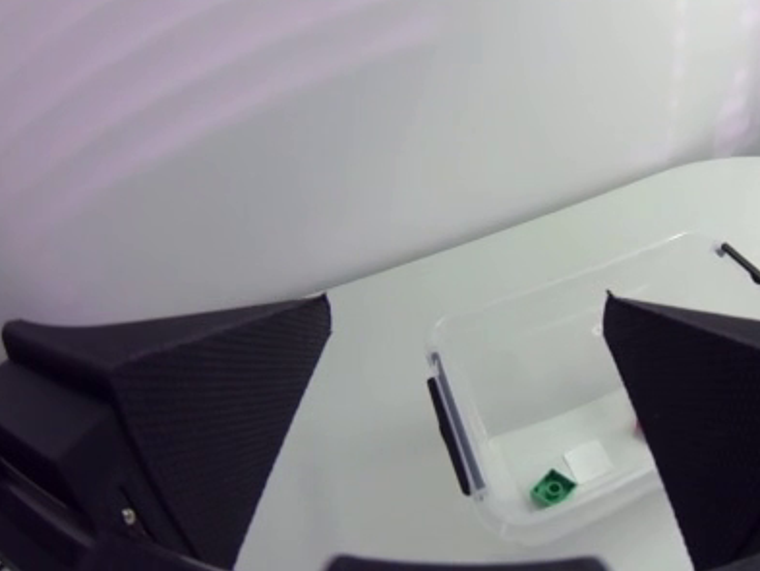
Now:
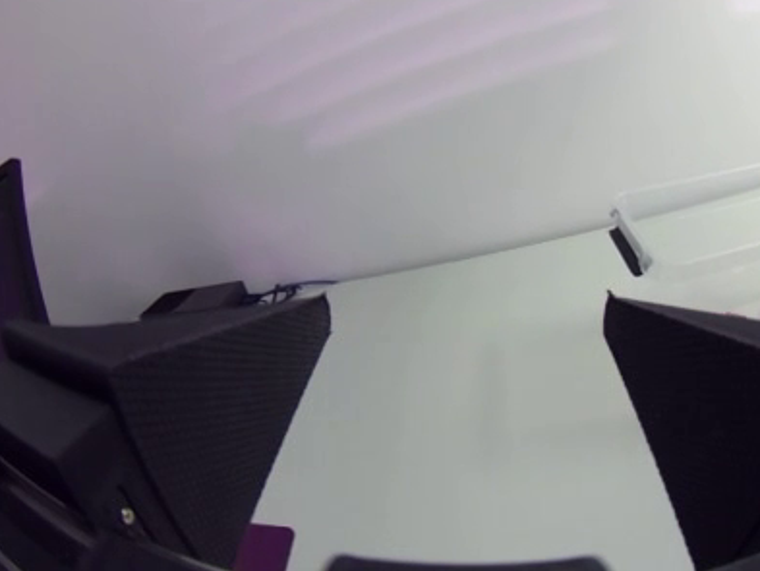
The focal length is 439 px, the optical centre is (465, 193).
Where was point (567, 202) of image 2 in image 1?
[384, 231]
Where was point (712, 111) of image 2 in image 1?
[566, 108]
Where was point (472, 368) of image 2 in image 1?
[296, 496]
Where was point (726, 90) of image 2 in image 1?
[585, 81]
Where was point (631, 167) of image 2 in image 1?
[462, 183]
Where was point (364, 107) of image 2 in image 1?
[124, 145]
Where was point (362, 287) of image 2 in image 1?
hidden
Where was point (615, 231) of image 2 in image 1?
[432, 383]
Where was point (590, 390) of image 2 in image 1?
[432, 529]
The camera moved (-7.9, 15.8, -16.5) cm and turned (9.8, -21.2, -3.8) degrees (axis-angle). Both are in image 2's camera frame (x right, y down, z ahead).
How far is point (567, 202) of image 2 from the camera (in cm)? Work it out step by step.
Match in image 1: (384, 231)
Lens distortion: small
With the camera's turn undone = (384, 231) rotated by (-9.8, 21.2, 3.8) degrees = (544, 309)
Disparity in y = 309 − 202 = 107 px
Pixels from centre = 309 − 193 = 116 px
Depth = (focal length × move down − pixels from centre × move ahead) / disparity = (439 × 15.8 − 116 × (-16.5)) / 107 = (6936.2 − (-1914)) / 107 = 8850.2 / 107 = 82.7 cm
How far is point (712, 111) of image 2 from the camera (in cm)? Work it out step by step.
Match in image 1: (566, 108)
Lens distortion: too large to triangulate
Depth by eye ≈ 77.2 cm
